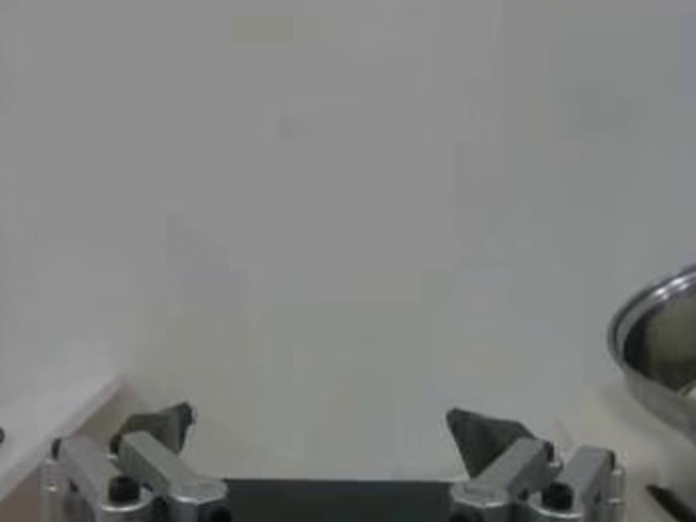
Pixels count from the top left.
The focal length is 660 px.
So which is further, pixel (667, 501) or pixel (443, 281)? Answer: pixel (443, 281)
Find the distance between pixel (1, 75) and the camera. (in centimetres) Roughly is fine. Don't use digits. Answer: sixty-nine centimetres
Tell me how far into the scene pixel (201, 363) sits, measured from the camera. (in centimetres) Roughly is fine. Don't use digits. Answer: seventy-three centimetres
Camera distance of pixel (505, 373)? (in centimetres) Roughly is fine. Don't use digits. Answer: seventy-one centimetres
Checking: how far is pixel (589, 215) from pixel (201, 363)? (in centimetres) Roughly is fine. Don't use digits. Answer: forty-four centimetres
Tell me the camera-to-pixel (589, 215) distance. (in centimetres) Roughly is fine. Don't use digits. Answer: sixty-seven centimetres
